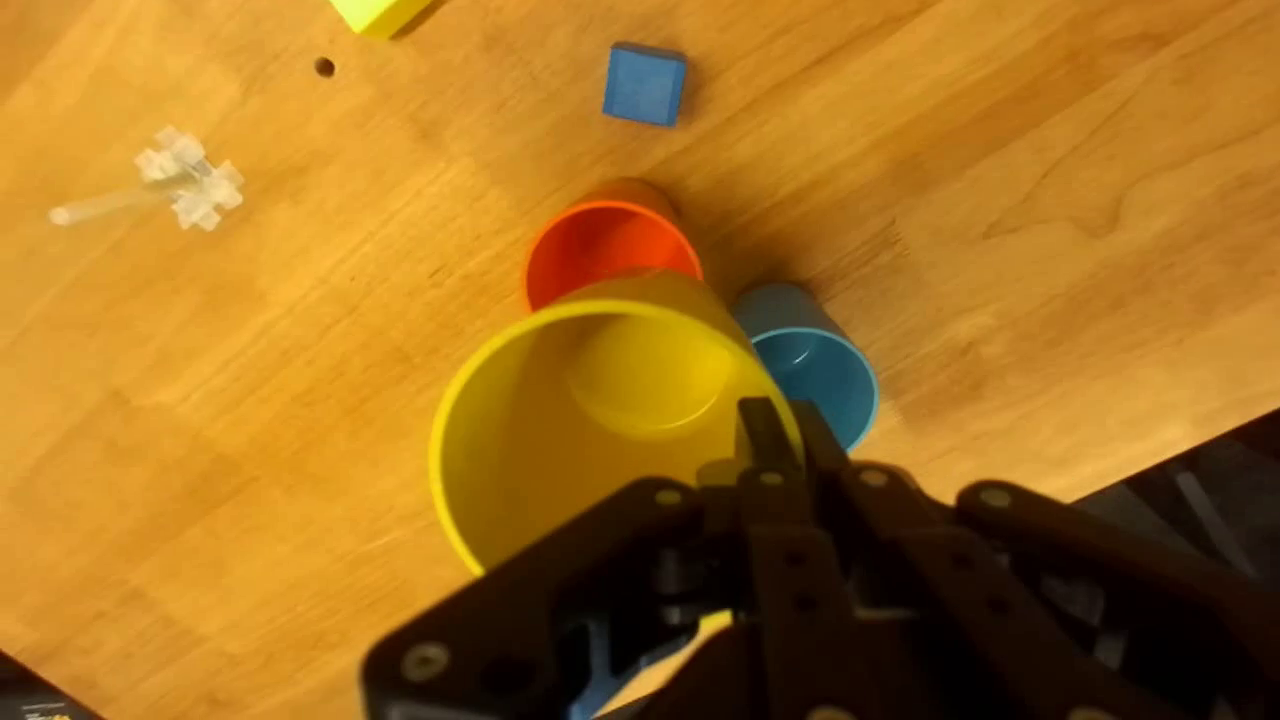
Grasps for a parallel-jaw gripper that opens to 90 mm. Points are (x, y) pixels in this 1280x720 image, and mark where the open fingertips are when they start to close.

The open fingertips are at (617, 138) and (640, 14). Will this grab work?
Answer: Yes

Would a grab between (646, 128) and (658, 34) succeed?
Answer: Yes

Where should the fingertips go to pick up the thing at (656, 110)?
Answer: [[587, 71], [703, 92]]

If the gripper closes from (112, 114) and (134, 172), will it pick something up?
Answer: No

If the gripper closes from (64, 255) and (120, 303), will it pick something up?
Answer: No

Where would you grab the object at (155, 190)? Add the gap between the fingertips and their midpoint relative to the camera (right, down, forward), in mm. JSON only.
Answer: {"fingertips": [[72, 183], [132, 234]], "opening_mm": 30, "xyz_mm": [-239, -68, 325]}

